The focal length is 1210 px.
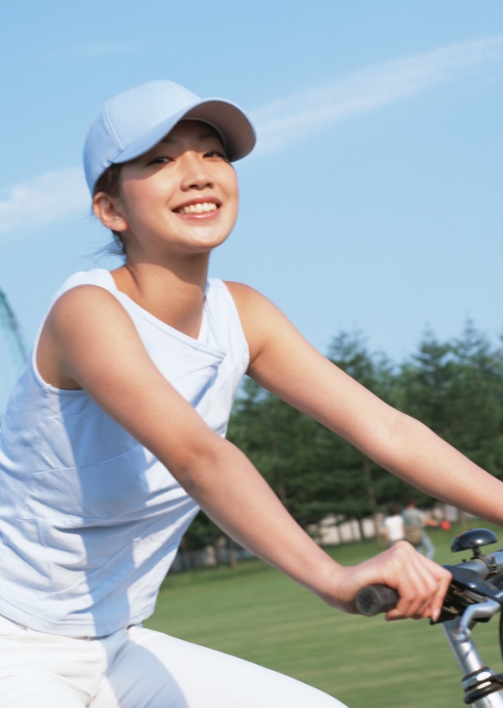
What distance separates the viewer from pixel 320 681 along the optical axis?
35.7ft

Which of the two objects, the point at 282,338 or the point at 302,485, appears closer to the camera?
the point at 282,338

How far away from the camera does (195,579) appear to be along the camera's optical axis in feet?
169

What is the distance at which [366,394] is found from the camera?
3.06 m

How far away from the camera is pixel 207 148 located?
279cm

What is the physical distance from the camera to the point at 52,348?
8.52 feet

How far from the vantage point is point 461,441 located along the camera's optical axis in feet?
203

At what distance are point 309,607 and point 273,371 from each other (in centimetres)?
1829

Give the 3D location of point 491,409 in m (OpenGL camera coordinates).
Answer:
(12.43, -2.88, -62.64)

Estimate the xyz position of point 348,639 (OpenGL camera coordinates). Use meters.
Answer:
(1.15, -3.38, -14.41)

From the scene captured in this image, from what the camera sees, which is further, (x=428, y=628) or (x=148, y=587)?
(x=428, y=628)

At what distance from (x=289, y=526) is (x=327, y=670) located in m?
9.73

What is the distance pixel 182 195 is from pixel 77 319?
16.0 inches

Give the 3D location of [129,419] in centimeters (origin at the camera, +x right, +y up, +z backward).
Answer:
(-24, -13, -238)

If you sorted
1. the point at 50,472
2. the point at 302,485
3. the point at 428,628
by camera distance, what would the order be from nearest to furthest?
the point at 50,472
the point at 428,628
the point at 302,485

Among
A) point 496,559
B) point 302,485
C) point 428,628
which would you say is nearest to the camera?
point 496,559

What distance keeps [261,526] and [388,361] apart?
68.9 meters

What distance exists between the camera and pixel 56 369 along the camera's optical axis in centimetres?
261

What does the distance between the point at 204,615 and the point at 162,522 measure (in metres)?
21.5

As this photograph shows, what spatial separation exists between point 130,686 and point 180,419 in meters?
0.89

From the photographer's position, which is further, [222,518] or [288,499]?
[288,499]

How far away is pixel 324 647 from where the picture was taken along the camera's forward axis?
13818 millimetres

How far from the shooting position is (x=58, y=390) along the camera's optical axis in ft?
8.58
